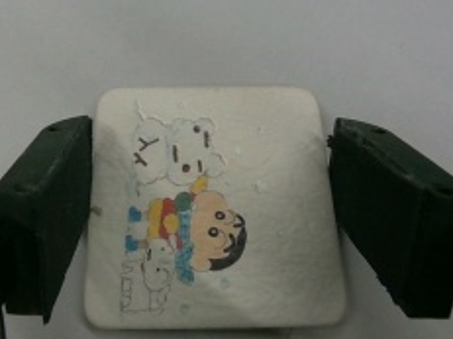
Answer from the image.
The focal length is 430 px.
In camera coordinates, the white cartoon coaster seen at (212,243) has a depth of 9.2 centimeters.
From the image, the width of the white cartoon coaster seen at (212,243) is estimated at 4.9 centimeters.
